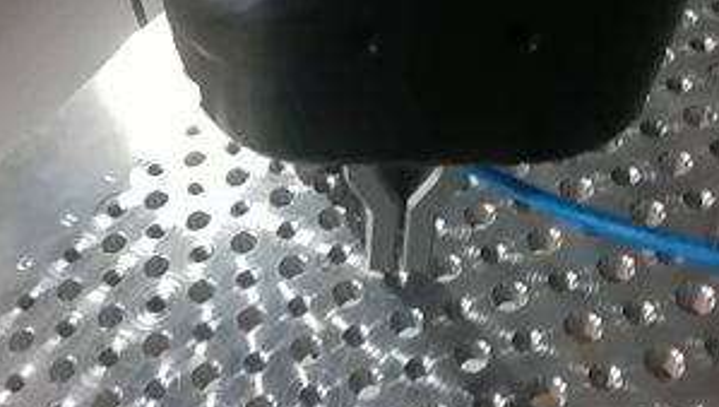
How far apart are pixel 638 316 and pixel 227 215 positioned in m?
0.125

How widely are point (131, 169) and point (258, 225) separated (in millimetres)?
59

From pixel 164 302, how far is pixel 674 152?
15.6 cm

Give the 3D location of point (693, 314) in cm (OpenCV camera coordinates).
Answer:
(8.3, 2.8, 18.3)

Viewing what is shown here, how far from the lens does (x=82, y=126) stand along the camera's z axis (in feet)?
0.908

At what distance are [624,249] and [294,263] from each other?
3.64 inches

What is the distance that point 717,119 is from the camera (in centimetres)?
21.9

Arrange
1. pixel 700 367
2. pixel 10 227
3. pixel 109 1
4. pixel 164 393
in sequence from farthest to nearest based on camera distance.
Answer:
pixel 109 1 > pixel 10 227 > pixel 164 393 > pixel 700 367

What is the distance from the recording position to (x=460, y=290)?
20.0 cm

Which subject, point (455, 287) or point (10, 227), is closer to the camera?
point (455, 287)

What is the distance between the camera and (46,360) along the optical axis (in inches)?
8.36

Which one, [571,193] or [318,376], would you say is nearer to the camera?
[318,376]

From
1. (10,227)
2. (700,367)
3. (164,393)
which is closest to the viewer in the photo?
(700,367)

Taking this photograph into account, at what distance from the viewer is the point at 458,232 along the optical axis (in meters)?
0.212

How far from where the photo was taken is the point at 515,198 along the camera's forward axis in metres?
0.215

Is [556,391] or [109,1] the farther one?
[109,1]

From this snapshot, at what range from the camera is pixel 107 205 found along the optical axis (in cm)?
24.8

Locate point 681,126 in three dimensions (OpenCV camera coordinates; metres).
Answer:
(0.095, -0.023, 0.220)

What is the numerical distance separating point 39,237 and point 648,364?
19.2 cm

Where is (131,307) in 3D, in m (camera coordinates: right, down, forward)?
(-0.069, 0.031, 0.219)

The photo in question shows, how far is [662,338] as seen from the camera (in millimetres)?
181

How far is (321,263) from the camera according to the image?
21.5cm

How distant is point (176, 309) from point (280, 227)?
40mm
